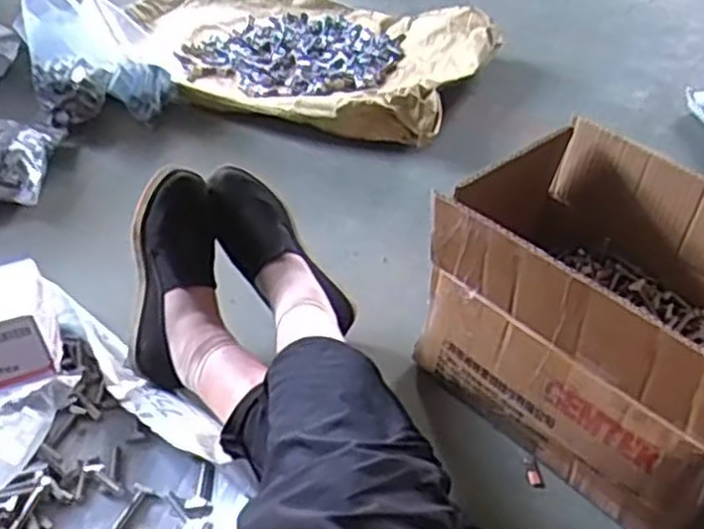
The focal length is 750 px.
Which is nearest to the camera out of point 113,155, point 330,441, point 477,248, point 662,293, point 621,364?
point 330,441

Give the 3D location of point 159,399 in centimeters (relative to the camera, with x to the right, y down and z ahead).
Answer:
(-21.4, 15.1, 85.1)

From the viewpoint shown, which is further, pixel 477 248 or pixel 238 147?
pixel 238 147

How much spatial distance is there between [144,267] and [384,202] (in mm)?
446

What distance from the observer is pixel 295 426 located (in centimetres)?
59.1

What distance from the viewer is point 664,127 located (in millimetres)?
1444

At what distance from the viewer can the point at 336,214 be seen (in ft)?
3.749

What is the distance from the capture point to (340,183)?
1.233m

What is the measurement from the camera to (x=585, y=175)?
87.7cm

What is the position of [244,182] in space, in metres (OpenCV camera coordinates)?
(-0.127, -0.098, 0.902)

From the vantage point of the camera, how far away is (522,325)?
29.09 inches

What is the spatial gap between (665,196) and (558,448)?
30.6cm

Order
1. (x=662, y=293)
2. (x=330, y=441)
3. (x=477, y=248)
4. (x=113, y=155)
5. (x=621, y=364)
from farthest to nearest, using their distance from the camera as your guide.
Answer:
(x=113, y=155) → (x=662, y=293) → (x=477, y=248) → (x=621, y=364) → (x=330, y=441)

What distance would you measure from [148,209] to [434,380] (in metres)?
0.387

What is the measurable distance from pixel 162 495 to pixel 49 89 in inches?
30.82

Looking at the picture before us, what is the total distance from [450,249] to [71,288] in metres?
0.561

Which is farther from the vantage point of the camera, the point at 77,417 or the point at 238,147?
the point at 238,147

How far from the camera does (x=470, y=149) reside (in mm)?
1341

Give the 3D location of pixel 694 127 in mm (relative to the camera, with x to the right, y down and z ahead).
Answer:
(663, -265, 1403)

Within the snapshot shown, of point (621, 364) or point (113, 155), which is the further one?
point (113, 155)

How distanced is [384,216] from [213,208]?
35.0 centimetres

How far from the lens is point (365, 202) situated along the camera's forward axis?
1190 mm

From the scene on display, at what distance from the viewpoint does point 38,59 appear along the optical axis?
1.272 meters
